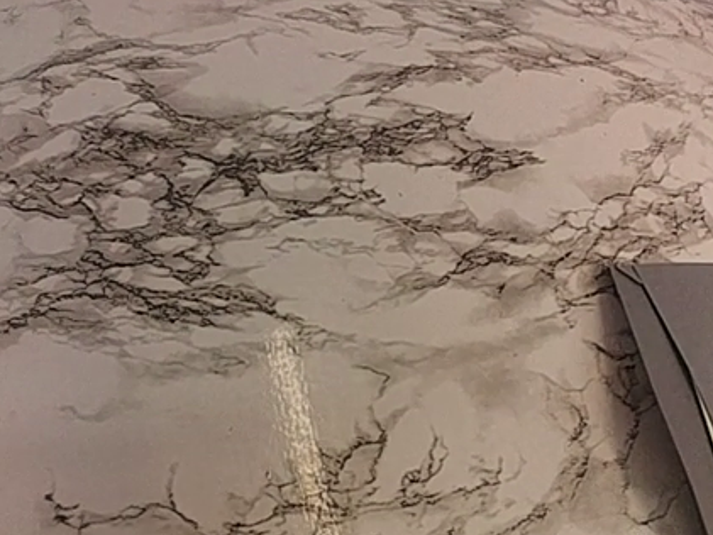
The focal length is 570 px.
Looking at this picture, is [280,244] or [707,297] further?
[707,297]

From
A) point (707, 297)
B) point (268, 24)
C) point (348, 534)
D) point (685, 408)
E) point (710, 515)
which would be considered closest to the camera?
point (348, 534)

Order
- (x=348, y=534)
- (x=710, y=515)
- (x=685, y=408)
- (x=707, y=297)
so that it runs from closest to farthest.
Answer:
(x=348, y=534), (x=710, y=515), (x=685, y=408), (x=707, y=297)

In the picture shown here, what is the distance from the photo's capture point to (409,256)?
0.296 meters

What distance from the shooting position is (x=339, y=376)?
0.253 metres

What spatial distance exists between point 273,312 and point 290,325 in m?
0.010

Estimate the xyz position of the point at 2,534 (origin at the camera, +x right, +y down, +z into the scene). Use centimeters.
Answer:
(-14.6, 10.5, 18.4)

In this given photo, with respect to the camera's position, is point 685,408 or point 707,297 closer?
point 685,408

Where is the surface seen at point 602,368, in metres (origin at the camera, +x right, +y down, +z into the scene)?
(0.130, 0.053, 0.280)

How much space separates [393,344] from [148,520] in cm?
13.6

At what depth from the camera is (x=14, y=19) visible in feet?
1.168

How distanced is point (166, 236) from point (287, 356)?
8.8cm

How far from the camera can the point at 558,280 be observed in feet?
1.008

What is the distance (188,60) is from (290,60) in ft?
0.225

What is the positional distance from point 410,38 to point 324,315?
0.821ft

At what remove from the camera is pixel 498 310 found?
288mm

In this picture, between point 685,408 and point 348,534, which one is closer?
point 348,534

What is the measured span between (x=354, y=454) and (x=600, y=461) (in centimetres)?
12.2

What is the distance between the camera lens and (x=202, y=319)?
255 millimetres

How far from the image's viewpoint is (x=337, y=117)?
0.346 meters

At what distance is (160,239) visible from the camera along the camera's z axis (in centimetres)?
27.4

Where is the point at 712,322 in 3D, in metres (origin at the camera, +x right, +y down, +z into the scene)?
(0.223, 0.033, 0.310)

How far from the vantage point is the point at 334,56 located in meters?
0.381
